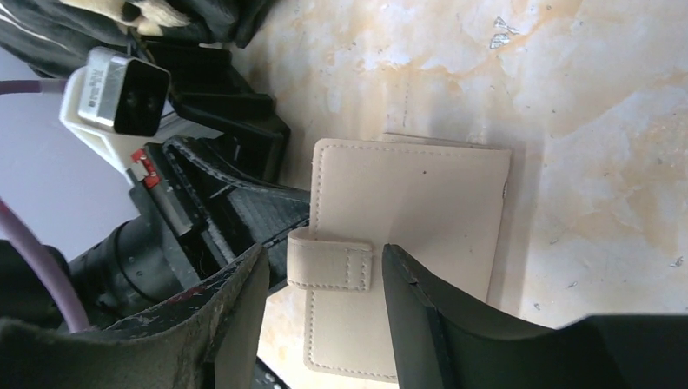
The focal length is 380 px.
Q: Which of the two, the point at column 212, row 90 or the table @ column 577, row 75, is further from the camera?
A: the point at column 212, row 90
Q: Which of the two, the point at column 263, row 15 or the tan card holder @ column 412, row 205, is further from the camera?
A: the point at column 263, row 15
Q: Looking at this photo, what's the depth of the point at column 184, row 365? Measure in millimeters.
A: 60 mm
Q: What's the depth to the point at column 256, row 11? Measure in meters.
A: 0.270 m
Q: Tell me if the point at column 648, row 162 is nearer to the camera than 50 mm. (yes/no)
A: no
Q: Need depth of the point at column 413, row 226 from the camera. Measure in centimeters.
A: 15.5 cm
